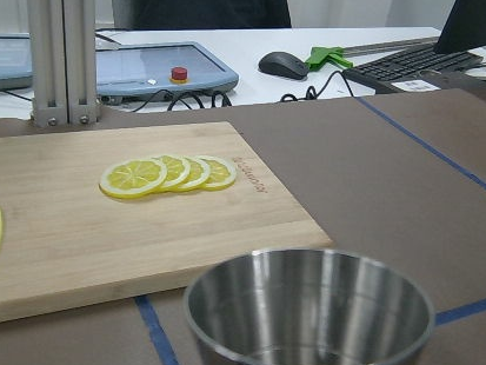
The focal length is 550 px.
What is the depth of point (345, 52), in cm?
130.1
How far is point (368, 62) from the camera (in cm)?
123.2
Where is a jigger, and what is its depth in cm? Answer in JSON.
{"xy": [312, 337], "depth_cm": 14.2}
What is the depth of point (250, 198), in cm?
48.4
